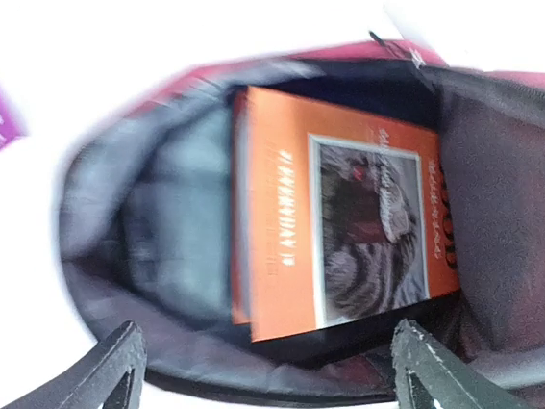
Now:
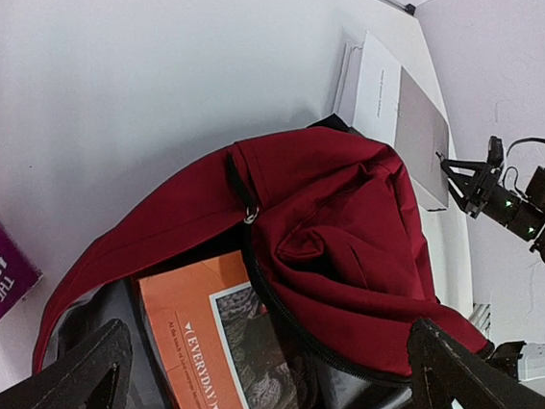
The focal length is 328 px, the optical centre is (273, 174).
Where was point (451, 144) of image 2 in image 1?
hidden
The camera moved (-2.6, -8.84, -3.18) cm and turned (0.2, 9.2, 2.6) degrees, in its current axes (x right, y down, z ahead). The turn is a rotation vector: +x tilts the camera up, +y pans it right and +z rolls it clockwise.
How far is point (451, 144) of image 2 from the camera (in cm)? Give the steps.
Match in image 1: hidden, so can't triangulate
Depth by eye ≈ 65.5 cm
